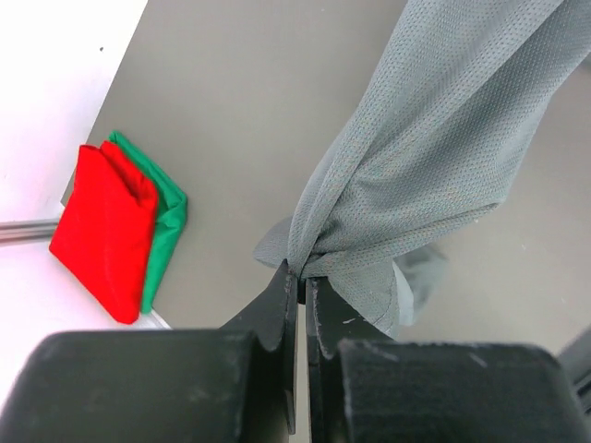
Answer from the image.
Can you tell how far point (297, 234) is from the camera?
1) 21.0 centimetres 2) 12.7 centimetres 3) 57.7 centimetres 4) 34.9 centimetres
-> 2
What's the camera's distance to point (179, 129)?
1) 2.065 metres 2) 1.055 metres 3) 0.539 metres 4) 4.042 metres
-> 3
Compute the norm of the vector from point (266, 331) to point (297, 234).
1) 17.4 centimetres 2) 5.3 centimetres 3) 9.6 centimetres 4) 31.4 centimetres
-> 2
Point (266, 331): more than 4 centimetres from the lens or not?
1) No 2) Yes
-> 2
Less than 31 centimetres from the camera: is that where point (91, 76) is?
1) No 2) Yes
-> 1
